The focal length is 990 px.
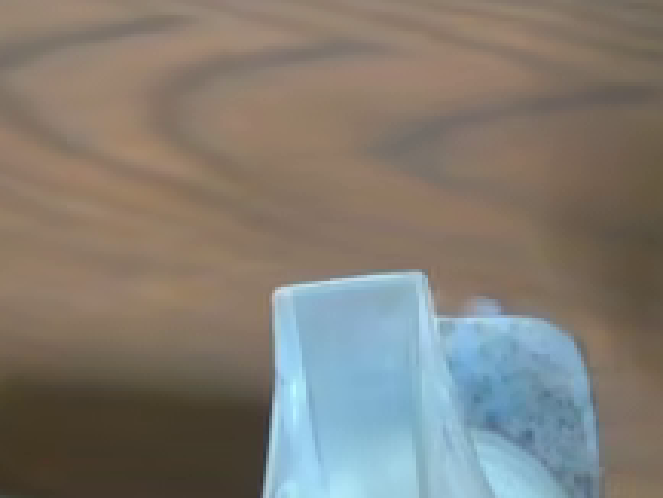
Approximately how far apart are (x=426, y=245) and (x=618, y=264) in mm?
76

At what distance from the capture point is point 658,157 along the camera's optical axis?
384 mm

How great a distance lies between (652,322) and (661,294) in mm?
11

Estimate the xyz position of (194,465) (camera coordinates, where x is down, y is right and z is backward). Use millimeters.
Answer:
(87, -54, -401)

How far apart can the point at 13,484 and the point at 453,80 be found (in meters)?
0.246

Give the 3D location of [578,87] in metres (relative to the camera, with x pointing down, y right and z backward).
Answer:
(-0.066, 0.102, -0.398)

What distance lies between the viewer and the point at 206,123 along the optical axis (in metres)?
0.434

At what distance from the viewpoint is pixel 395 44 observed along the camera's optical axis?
1.384ft

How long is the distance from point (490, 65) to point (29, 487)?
257mm

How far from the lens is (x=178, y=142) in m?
0.435

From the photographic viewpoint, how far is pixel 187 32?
0.446 metres

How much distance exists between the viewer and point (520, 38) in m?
0.409

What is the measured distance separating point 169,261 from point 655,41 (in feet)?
0.722

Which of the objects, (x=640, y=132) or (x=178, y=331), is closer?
(x=640, y=132)

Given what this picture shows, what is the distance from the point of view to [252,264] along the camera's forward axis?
41.5 centimetres

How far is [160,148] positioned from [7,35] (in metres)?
0.096

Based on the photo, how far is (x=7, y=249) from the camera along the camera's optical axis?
0.443 meters

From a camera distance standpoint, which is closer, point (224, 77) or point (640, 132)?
point (640, 132)

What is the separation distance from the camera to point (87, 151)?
445mm

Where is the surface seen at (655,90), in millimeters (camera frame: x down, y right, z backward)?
(-64, 131, -391)
